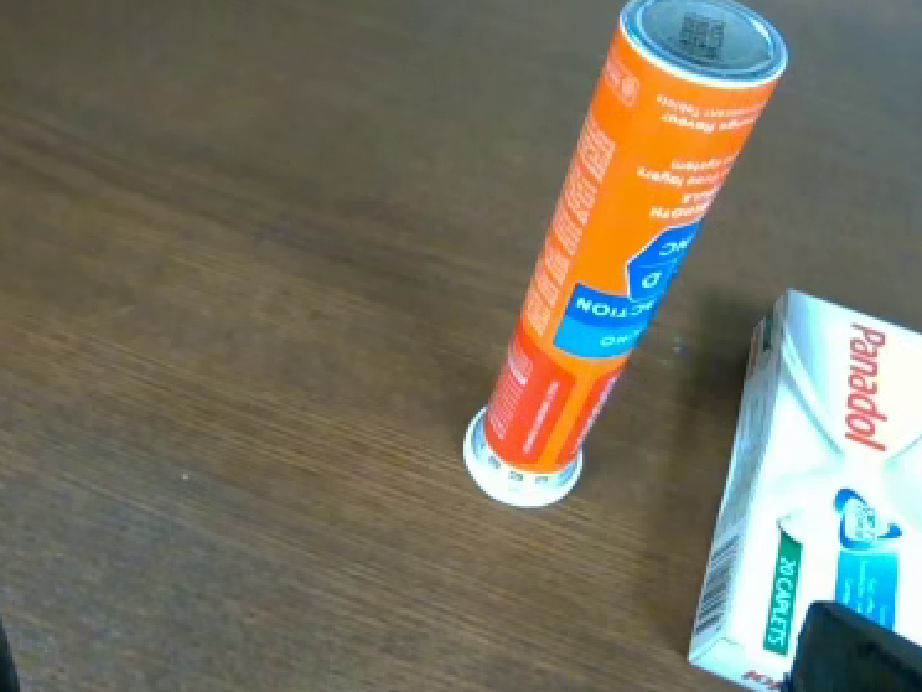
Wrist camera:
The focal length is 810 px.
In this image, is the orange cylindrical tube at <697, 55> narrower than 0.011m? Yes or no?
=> no
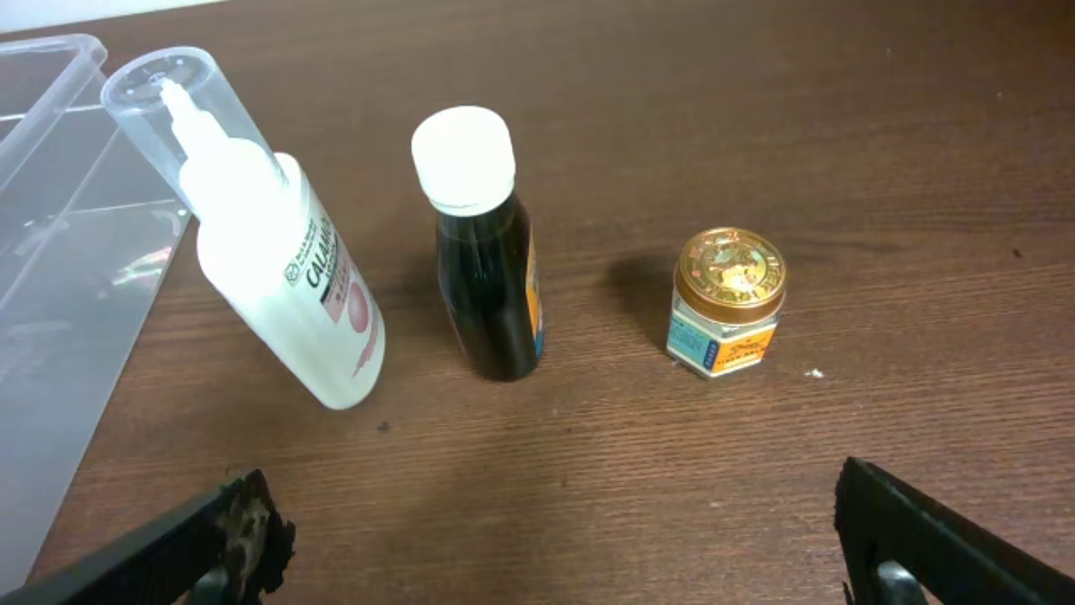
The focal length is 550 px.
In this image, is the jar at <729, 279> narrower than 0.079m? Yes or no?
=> yes
